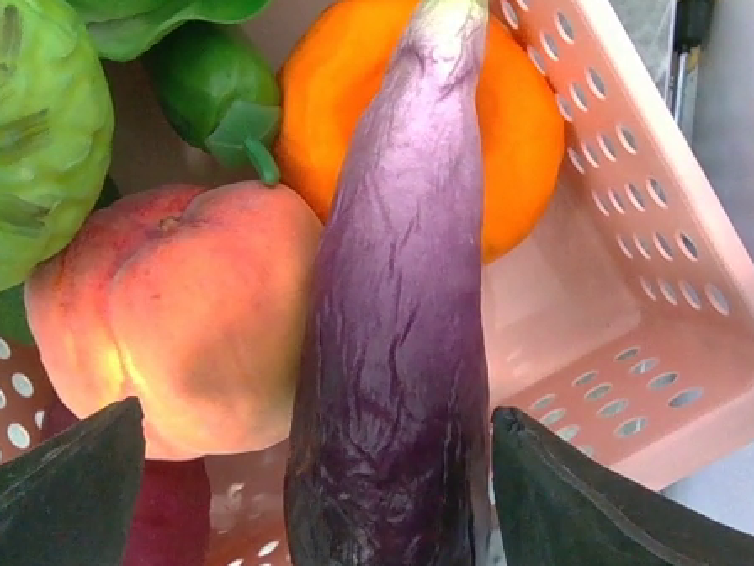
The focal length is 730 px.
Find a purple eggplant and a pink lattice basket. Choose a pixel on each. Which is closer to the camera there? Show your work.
Purple eggplant: at (398, 347), depth ≈ 14.6 cm
Pink lattice basket: at (692, 248), depth ≈ 17.4 cm
Compare the depths: 14.6 < 17.4
Closer: purple eggplant
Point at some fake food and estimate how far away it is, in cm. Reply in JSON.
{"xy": [179, 314], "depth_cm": 16.1}
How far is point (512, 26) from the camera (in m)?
0.201
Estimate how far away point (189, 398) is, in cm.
16.7
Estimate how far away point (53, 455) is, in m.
0.110
